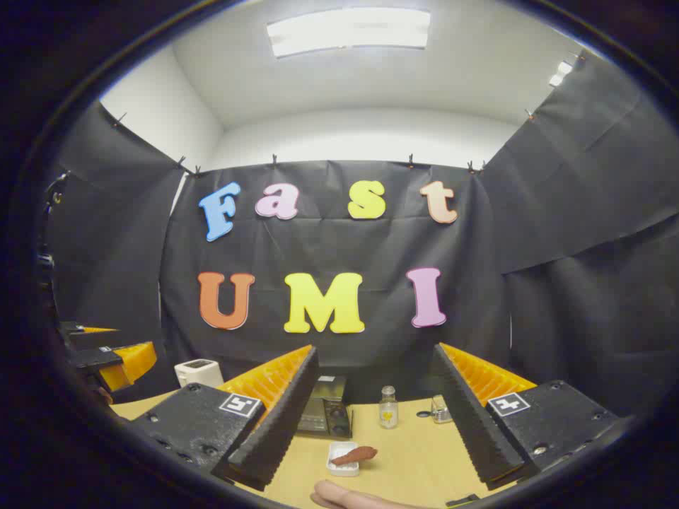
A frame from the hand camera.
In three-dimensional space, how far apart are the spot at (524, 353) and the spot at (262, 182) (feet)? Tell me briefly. The distance is about 6.0 ft.
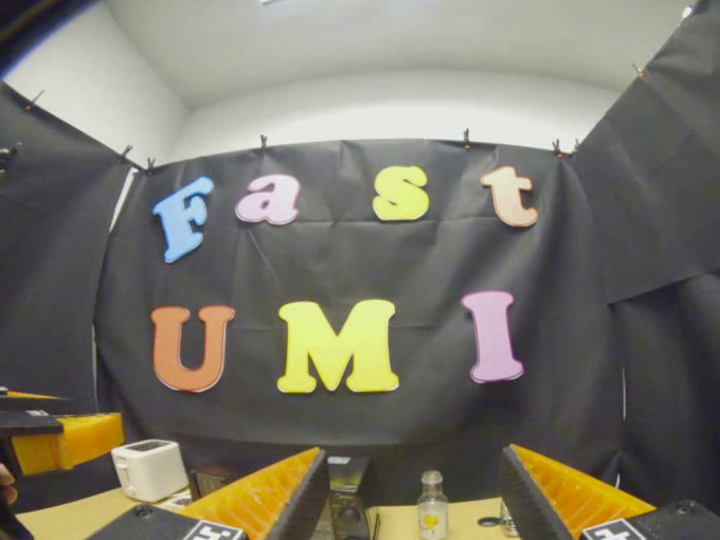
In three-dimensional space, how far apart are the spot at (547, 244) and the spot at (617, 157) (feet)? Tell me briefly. The distance is about 1.6 ft.
